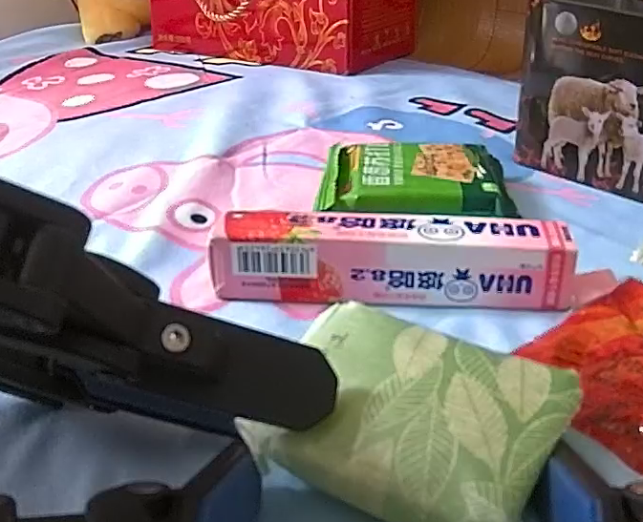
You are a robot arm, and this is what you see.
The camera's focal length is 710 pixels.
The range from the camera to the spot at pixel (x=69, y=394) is 0.173 metres.
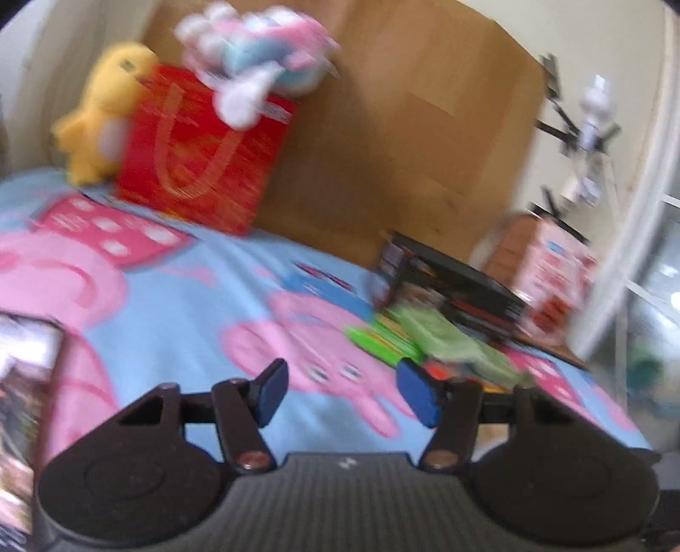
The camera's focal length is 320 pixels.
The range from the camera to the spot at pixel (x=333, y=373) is 0.231 metres.
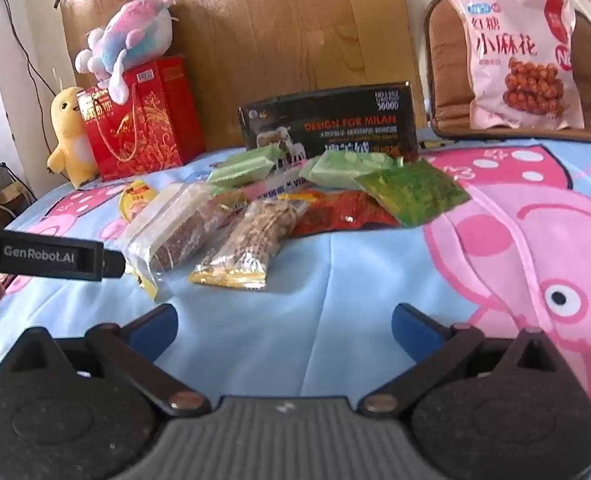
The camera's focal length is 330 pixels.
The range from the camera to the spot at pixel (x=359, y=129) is 0.329 metres.
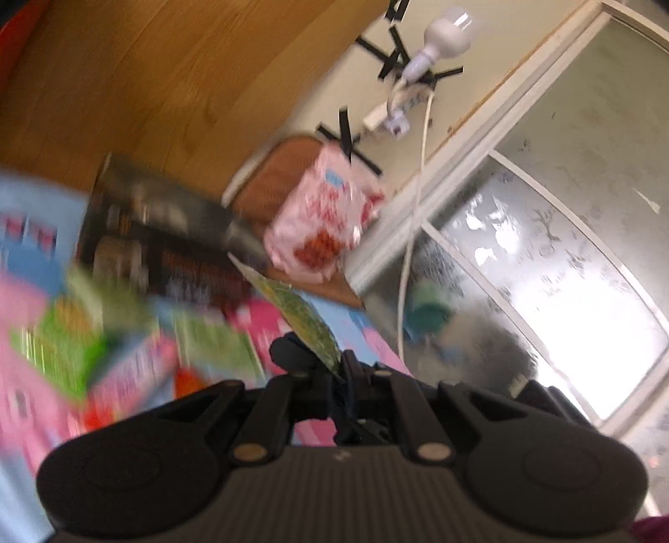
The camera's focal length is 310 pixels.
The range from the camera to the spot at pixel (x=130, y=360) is 0.179 metres.
